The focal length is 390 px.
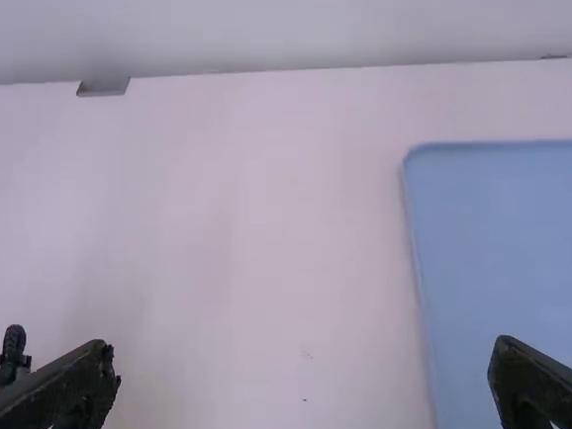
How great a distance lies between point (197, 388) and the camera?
11.88 inches

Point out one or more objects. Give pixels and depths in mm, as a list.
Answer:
- grey fitting (104, 87): 510 mm

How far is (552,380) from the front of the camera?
0.069 m

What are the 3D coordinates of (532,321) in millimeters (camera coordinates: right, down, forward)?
(198, 86, 301)

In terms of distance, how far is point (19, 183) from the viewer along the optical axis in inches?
16.83

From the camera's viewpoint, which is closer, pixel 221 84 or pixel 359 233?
pixel 359 233

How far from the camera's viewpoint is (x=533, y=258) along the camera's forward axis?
1.077 feet

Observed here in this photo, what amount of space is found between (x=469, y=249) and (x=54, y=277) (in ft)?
1.244

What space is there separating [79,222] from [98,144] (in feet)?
0.340

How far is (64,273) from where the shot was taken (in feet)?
1.199

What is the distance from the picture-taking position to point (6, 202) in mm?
416

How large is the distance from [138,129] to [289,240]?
0.762 feet

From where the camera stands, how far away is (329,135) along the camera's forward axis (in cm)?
42.5

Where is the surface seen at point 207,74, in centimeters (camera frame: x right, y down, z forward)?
(-9.9, -17.8, 49.6)

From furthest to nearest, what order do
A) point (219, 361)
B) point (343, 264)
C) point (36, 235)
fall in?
1. point (36, 235)
2. point (343, 264)
3. point (219, 361)

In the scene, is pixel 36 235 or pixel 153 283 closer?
pixel 153 283

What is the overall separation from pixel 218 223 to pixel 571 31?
475 mm

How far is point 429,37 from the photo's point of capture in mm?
467
